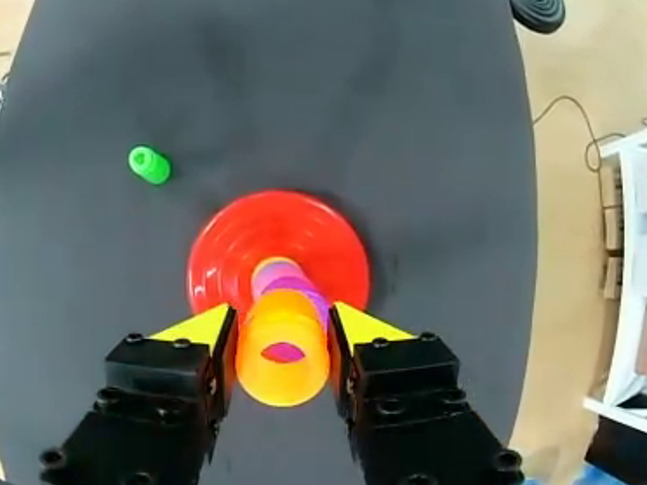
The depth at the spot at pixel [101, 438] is 6 centimetres.
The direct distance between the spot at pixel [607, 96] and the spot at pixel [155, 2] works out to 186 centimetres.
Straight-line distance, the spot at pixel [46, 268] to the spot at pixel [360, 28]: 45 centimetres.
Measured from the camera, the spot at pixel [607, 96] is 126 centimetres away.
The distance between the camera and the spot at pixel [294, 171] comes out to 35 centimetres.
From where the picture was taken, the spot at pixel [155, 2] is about 34 centimetres away.
